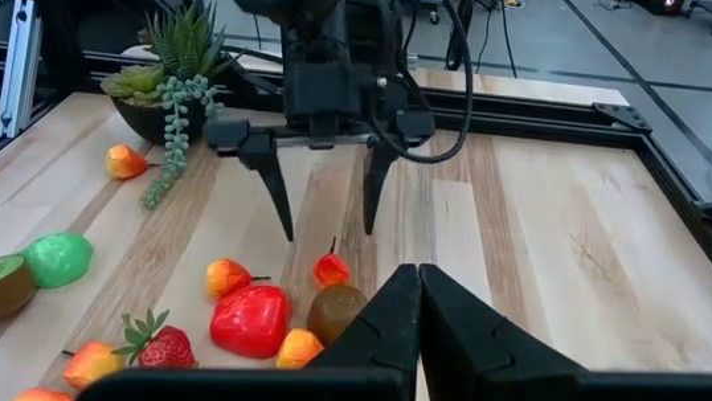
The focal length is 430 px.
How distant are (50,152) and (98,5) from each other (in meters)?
0.204

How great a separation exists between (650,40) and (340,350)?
4.762 metres

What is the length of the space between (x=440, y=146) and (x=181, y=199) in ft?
0.969

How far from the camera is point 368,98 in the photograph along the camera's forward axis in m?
0.301

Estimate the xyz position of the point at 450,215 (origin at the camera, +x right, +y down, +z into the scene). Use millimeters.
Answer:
(96, 15, 428)

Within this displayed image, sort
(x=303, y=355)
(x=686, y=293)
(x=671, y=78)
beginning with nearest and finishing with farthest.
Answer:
(x=303, y=355) < (x=686, y=293) < (x=671, y=78)

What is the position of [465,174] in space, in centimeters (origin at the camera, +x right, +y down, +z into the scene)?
(12.4, -3.0, 48.2)

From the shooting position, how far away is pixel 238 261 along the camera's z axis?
1.212ft

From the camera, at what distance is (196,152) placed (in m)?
0.481

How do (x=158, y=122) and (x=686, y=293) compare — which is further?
(x=158, y=122)

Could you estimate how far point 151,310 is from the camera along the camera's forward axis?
12.95 inches

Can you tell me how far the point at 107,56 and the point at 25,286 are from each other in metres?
0.398

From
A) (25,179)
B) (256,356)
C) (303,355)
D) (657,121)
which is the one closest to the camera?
(303,355)

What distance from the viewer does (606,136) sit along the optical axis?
0.541 metres

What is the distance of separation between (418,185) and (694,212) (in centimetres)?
29.0

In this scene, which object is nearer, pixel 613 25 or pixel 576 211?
pixel 576 211

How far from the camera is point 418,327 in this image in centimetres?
7.6

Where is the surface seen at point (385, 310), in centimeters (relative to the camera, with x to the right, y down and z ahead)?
(0.5, 2.0, 7.7)

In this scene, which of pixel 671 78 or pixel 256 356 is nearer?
pixel 256 356

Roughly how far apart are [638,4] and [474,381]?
5743mm

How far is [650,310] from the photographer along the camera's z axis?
0.352m

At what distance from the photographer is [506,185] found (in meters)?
0.469

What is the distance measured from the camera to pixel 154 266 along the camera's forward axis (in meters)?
0.360
